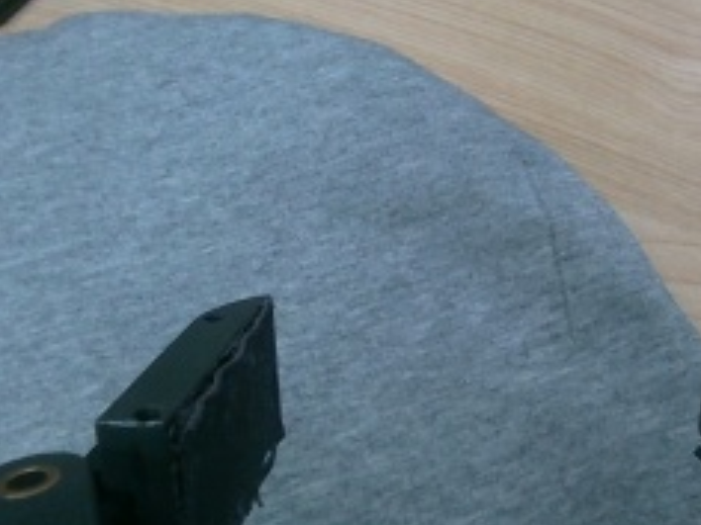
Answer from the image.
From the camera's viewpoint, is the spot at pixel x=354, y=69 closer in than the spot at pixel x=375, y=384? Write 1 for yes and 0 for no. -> 0
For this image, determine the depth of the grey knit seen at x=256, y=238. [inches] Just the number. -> 5.9
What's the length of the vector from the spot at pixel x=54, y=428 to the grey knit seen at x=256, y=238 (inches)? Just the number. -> 2.2
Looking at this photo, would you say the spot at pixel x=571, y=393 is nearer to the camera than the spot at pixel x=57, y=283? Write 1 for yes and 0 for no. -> 1
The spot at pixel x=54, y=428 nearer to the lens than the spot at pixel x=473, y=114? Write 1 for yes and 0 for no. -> 1
